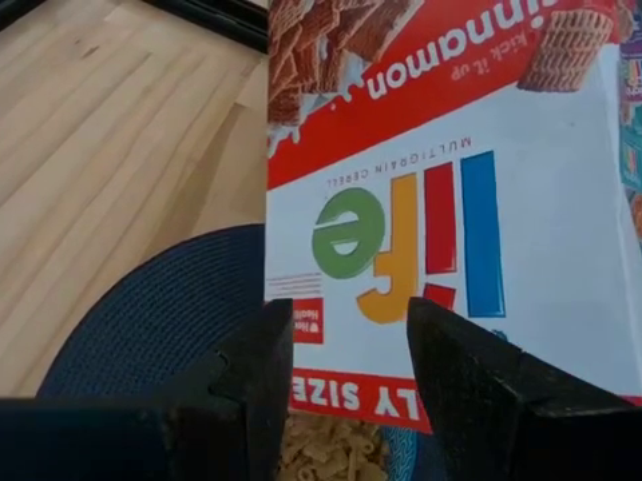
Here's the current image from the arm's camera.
[request] 8.4 centimetres — is the red-and-white cereal box at column 462, row 201 closer than that to the camera? Return a boolean.
[reply] False
[request] Nearer to camera: the dark-grey round mat at column 161, row 328, or the point at column 483, row 59?
[reply] point at column 483, row 59
[request] If I'm looking through this camera, how far away is the point at column 269, row 417 in centimetres? No need to be exact. Leave out the unit.
[reply] 8
[request] Is the wooden table at column 34, row 159 less than 90 centimetres away from where the picture was taken? Return a boolean.
[reply] True
[request] Judging from the image, how far is the dark-grey round mat at column 161, row 328 from the wooden table at column 34, row 159 in centimetres? No need to be exact. Leave out the unit.
[reply] 20
